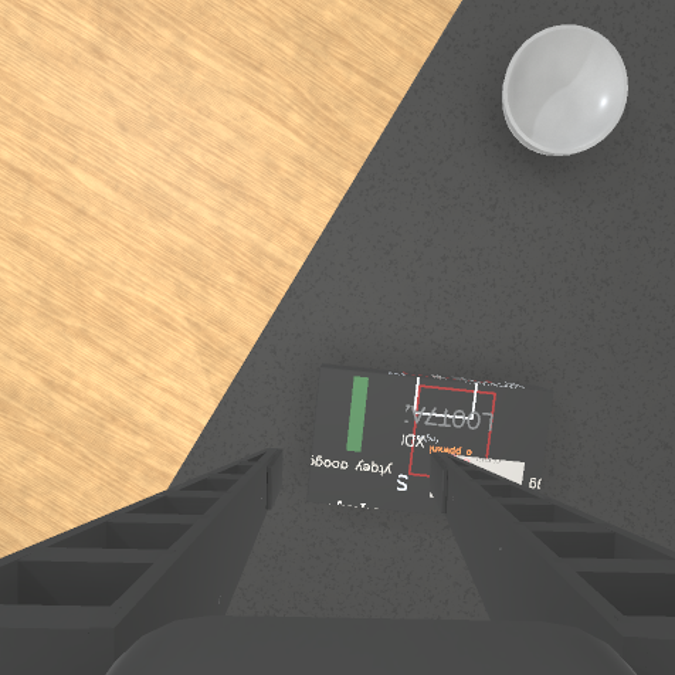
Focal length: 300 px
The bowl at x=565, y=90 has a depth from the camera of 24 centimeters.
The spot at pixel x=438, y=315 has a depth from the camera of 26 centimeters.
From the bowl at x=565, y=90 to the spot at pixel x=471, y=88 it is 8 centimeters.
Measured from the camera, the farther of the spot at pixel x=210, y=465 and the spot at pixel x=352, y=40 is the spot at pixel x=352, y=40.
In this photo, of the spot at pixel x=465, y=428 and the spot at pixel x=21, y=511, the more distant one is the spot at pixel x=21, y=511.
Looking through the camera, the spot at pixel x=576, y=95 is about 24 centimeters away.
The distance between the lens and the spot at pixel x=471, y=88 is 25 centimeters.
